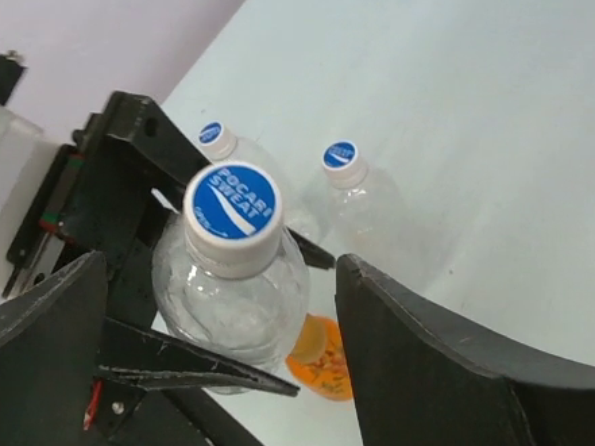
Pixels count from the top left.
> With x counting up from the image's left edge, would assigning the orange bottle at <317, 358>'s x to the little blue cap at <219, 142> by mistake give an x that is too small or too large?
Too large.
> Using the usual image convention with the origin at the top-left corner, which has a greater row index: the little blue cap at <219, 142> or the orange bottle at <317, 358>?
The orange bottle.
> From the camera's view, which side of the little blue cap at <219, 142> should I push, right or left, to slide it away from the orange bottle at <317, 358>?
Right.
